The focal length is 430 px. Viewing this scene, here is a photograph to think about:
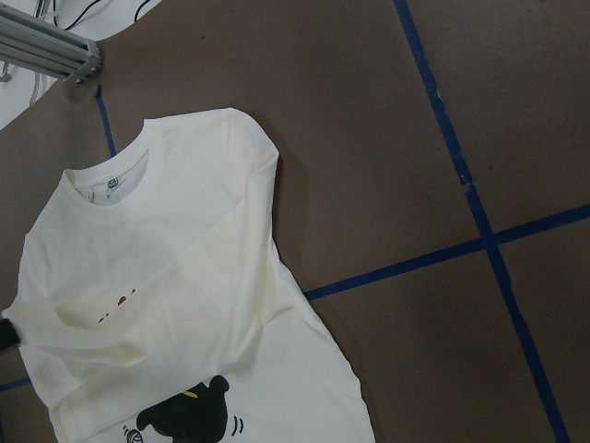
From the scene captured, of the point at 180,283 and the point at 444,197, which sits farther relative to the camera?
the point at 180,283

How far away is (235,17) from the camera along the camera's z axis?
1.579 feet

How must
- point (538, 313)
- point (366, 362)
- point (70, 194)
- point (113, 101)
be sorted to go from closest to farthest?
point (538, 313)
point (366, 362)
point (113, 101)
point (70, 194)

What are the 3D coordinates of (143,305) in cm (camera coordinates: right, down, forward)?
(-19.2, 10.8, 53.7)

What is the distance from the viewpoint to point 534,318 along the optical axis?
0.341 metres

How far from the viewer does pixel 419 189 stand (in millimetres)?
384

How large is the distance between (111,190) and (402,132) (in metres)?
0.390

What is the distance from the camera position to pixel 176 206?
517 millimetres

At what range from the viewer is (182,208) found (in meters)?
0.513

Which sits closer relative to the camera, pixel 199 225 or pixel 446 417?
pixel 446 417

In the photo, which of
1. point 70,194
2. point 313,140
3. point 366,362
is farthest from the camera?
point 70,194

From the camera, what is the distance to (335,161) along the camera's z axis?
16.64 inches

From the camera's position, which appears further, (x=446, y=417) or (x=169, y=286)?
(x=169, y=286)

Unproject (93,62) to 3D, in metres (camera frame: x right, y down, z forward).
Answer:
(-0.266, -0.207, 0.560)

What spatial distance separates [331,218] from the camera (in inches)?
16.65

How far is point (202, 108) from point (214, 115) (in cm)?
2.1

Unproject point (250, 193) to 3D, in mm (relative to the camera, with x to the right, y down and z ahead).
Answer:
(-50, -29, 464)

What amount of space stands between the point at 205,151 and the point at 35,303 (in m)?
0.374

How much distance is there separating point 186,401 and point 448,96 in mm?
436

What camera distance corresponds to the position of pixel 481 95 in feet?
1.185

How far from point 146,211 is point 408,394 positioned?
1.218ft

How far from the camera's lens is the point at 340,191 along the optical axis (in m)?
0.419

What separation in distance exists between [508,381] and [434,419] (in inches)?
2.86
